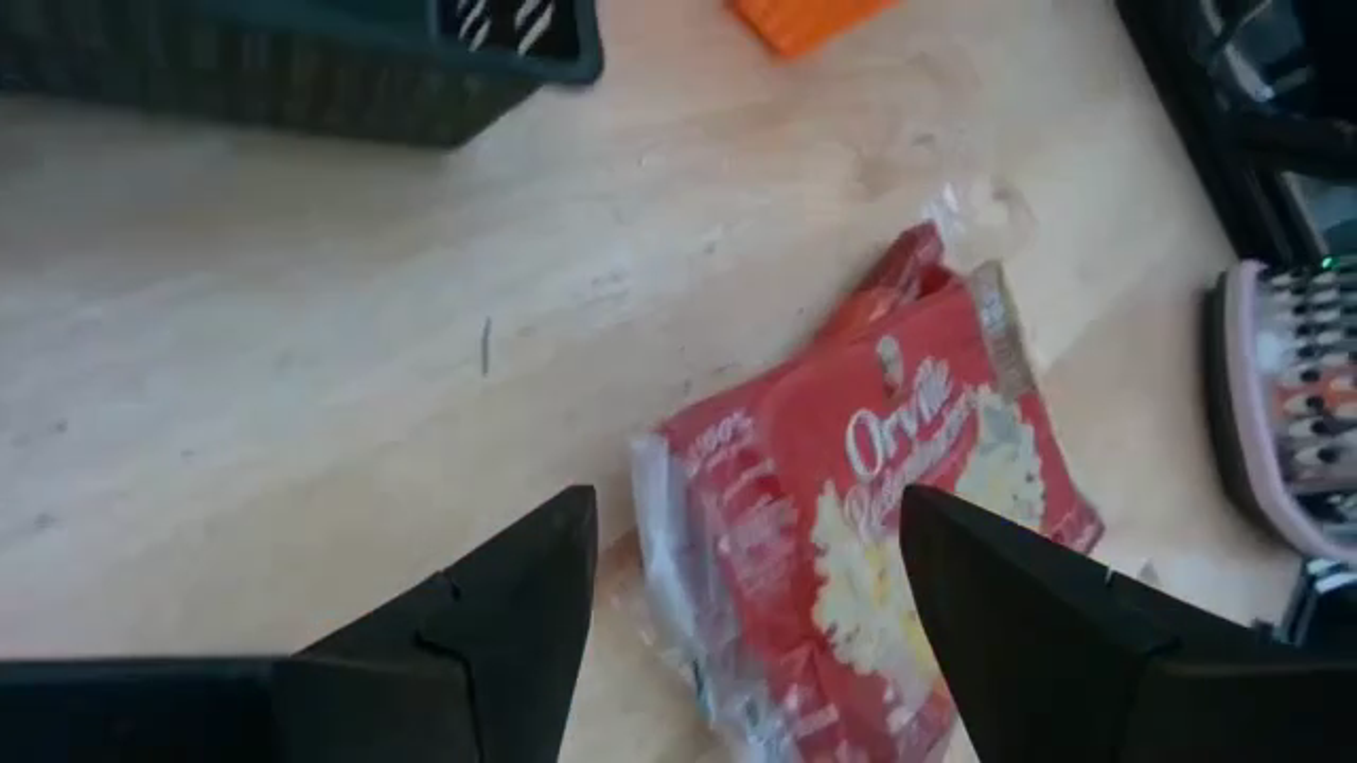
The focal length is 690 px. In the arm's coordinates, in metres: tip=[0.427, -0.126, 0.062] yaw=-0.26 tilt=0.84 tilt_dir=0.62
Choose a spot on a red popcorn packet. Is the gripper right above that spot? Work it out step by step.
Red popcorn packet: at (774, 469)
Where the gripper would land: (566, 529)
Offset right in the image ≈ 0.034 m
Offset up in the image ≈ 0.013 m
Image right, in the arm's axes = (cos(yaw), sin(yaw)) = (cos(-0.26), sin(-0.26)) = (0.966, -0.257)
Image up, in the arm's axes = (-sin(yaw), cos(yaw)) = (0.257, 0.966)
Move = offset right * image right + offset up * image up = 0.034 * (0.966, -0.257) + 0.013 * (0.257, 0.966) = (0.036, 0.004) m
New position = tip + move = (0.427, -0.126) + (0.036, 0.004) = (0.463, -0.122) m
Distance to move = sqrt(0.036^2 + 0.004^2) = 0.036 m
Lined up (within 0.02 m)? 0.036 >= 0.02, so no
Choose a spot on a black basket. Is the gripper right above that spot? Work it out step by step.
Black basket: at (378, 71)
Where the gripper would land: (566, 529)
Offset right in the image ≈ -0.057 m
Offset up in the image ≈ 0.078 m
Image right, in the arm's axes = (cos(yaw), sin(yaw)) = (cos(-0.26), sin(-0.26)) = (0.966, -0.257)
Image up, in the arm's axes = (-sin(yaw), cos(yaw)) = (0.257, 0.966)
Move = offset right * image right + offset up * image up = -0.057 * (0.966, -0.257) + 0.078 * (0.257, 0.966) = (-0.035, 0.090) m
New position = tip + move = (0.427, -0.126) + (-0.035, 0.090) = (0.392, -0.036) m
Distance to move = sqrt((-0.035)^2 + 0.090^2) = 0.097 m
Lined up (within 0.02 m)? 0.097 >= 0.02, so no
